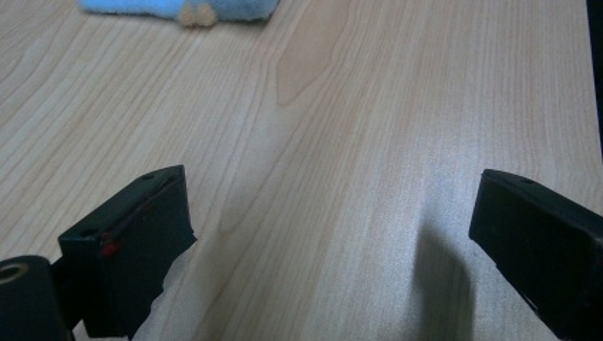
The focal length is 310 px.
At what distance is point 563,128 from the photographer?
12.3 cm

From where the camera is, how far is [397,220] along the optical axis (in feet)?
0.346

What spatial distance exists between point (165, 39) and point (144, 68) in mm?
21

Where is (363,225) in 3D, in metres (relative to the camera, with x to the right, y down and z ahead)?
(0.022, 0.019, 0.105)

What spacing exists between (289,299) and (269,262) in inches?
0.51

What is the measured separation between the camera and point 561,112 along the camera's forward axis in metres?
0.126

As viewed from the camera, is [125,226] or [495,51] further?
[495,51]

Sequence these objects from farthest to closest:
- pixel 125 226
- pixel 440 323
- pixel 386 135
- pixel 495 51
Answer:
pixel 495 51 → pixel 386 135 → pixel 440 323 → pixel 125 226

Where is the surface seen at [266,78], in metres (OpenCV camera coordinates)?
(-0.015, -0.041, 0.137)

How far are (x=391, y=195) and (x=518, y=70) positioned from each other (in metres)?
0.089

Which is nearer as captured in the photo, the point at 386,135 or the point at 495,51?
the point at 386,135

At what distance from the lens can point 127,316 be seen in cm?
6.4

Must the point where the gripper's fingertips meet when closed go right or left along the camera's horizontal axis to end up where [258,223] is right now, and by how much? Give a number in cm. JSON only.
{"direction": "left", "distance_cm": 2.5}

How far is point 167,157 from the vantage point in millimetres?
119

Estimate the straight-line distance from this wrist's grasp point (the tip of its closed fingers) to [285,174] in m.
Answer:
0.017

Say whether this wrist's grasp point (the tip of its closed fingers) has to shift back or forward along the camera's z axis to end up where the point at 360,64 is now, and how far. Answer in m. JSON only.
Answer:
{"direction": "forward", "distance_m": 0.028}

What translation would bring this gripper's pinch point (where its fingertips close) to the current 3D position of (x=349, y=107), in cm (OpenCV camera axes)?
(1.0, -3.3, 1.6)

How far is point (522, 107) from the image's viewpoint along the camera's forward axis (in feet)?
0.419

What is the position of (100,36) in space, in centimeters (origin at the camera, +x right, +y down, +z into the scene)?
(-10.0, -6.7, 15.2)

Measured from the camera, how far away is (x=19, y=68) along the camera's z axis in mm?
143

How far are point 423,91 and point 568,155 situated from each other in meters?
0.059

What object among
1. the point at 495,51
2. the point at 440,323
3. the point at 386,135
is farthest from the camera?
the point at 495,51

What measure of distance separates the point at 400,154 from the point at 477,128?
3.5 cm

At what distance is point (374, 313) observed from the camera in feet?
0.302

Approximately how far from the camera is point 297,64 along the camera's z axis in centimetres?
14.1

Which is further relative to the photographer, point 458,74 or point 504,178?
point 458,74

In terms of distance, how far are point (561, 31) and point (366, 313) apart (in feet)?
0.541
